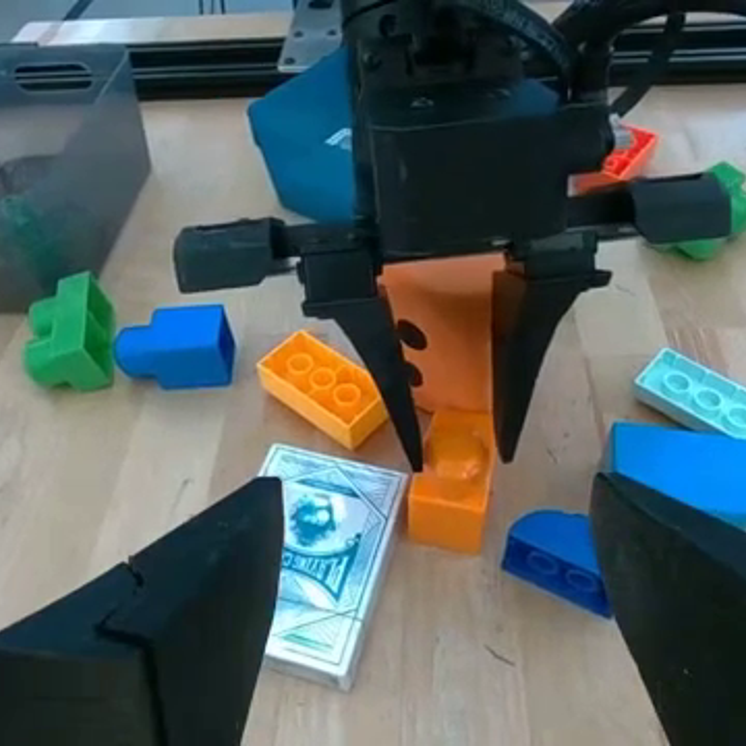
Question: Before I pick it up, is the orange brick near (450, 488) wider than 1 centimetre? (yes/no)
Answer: yes

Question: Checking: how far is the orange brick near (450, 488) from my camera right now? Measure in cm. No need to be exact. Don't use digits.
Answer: twenty-seven centimetres

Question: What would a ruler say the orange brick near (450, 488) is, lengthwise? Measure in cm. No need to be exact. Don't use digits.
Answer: six centimetres

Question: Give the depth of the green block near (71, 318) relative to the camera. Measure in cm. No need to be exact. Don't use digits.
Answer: thirty-six centimetres

